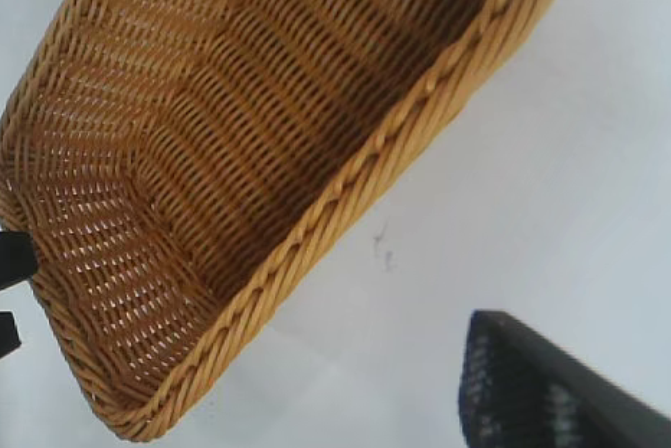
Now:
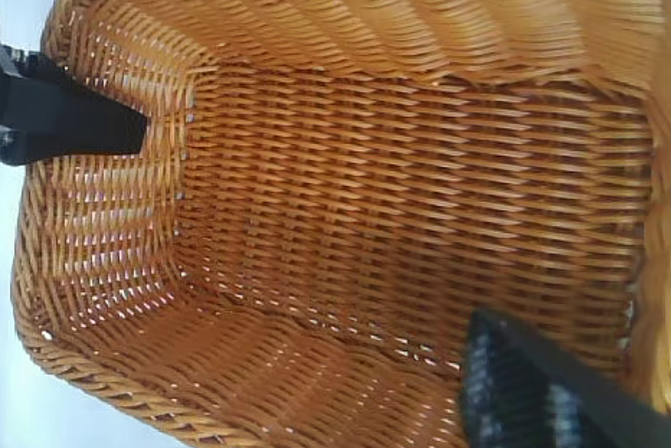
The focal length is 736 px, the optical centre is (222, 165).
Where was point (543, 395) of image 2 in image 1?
on the gripper
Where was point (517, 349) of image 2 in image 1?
on the gripper
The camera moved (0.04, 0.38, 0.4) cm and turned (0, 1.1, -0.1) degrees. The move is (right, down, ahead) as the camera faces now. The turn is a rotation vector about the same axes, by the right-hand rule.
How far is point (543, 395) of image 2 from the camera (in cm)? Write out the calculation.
Same point in image 1: it moves with the camera, so can't triangulate
Depth by eye ≈ 9.6 cm
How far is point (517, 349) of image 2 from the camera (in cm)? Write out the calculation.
Same point in image 1: it moves with the camera, so can't triangulate
Depth by eye ≈ 10.3 cm
